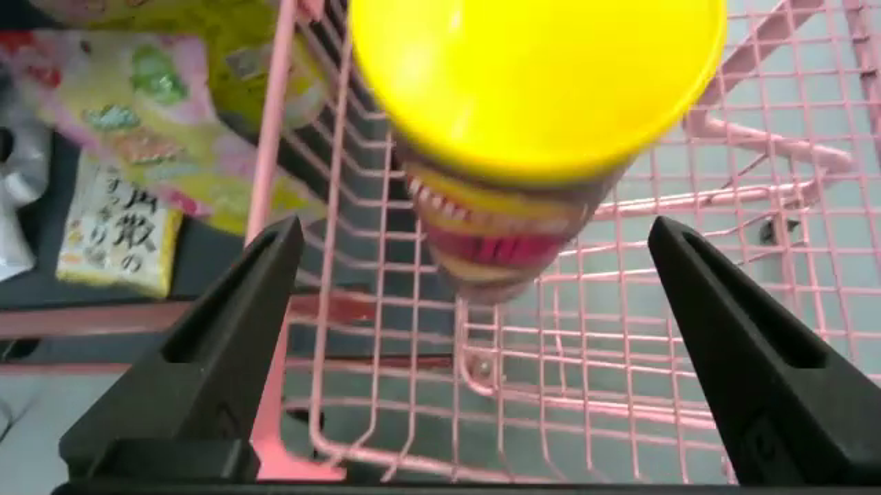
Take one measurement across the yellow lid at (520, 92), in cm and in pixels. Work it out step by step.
Actual size ≈ 5.5 cm
Opposite edges: (375, 92), (701, 92)
Size in the image = 701 − 375 = 326 px
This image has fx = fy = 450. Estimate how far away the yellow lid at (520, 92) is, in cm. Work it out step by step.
Depth = focal length × actual size / size in the image = 450 × 5.5 / 326 = 7.6 cm
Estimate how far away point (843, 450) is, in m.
0.06
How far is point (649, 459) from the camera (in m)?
0.82
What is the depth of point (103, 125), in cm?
30.5
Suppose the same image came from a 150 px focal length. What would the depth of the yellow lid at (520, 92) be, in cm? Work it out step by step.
Depth = focal length × actual size / size in the image = 150 × 5.5 / 326 = 2.5 cm
